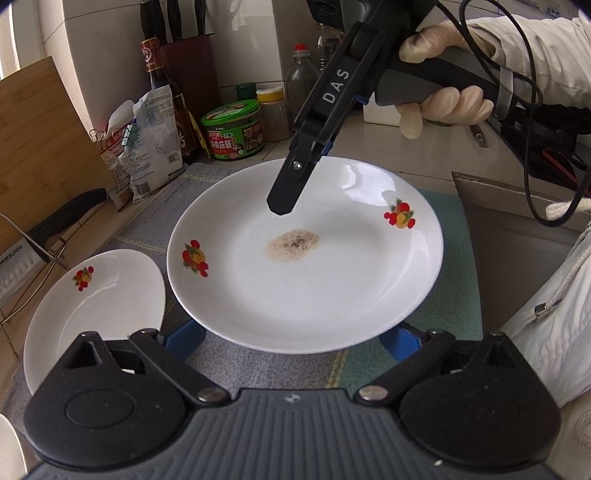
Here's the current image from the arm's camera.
**Looking at this photo, is the surface at 391,343 or the surface at 211,132 farther from where the picture was taken?**
That would be the surface at 211,132.

**i need the depth for the surface at 284,131
In m, please.**
I'd estimate 0.478 meters.

**Which is closest to the camera between the surface at 342,194 and the surface at 148,74?**
I'd say the surface at 342,194.

**Work out whether the surface at 345,64 or the surface at 202,248 is the more distant one.**
It's the surface at 202,248.

**How much distance lies between the surface at 148,74 and the surface at 211,132, point to point in m?**
That's roughly 0.161 meters.

